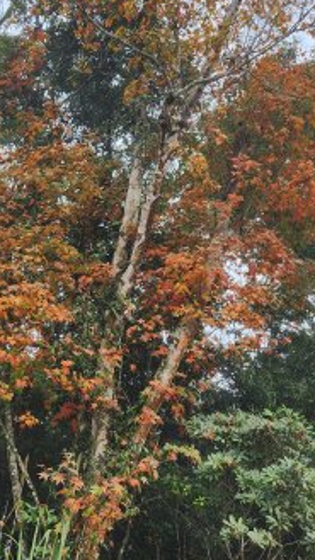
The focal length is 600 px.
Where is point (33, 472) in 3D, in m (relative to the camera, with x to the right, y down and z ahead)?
(-1.73, 2.67, 8.18)

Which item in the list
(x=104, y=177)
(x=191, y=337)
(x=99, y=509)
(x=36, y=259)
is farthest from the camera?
(x=104, y=177)

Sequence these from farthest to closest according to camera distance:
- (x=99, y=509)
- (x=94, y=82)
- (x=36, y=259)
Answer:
(x=94, y=82), (x=36, y=259), (x=99, y=509)

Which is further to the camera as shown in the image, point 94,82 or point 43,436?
point 94,82

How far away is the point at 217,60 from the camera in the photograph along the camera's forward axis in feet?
26.0

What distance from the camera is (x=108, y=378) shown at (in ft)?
21.2

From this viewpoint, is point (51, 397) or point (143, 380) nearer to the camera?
point (51, 397)

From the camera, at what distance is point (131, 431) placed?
657cm

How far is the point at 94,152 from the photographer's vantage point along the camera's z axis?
32.6 feet

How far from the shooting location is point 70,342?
6427 millimetres

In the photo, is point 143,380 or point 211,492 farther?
point 143,380

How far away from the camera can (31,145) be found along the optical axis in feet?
32.9

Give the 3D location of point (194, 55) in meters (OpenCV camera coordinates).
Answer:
(0.53, -3.24, 8.81)

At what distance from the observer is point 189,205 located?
29.8ft

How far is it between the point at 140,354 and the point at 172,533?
243 centimetres

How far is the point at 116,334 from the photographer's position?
6.88 meters

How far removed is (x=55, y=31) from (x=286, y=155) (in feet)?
16.8

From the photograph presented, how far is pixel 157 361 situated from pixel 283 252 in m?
2.39

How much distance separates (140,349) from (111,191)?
2.36 m

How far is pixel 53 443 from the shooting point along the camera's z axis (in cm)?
821

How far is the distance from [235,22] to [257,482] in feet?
19.3

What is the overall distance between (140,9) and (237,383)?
5786 mm

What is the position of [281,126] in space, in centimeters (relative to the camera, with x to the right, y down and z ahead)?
(211, -262, 1053)
